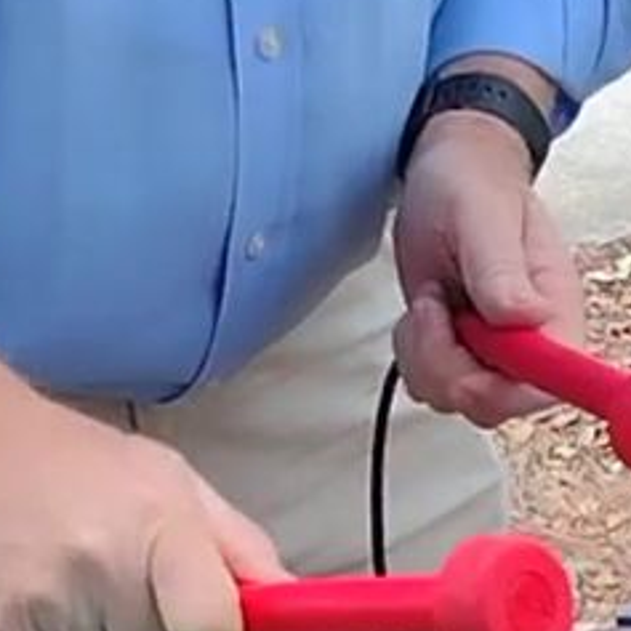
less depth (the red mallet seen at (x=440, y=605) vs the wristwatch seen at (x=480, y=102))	The red mallet.
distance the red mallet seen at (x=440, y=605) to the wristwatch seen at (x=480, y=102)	57.9 cm.
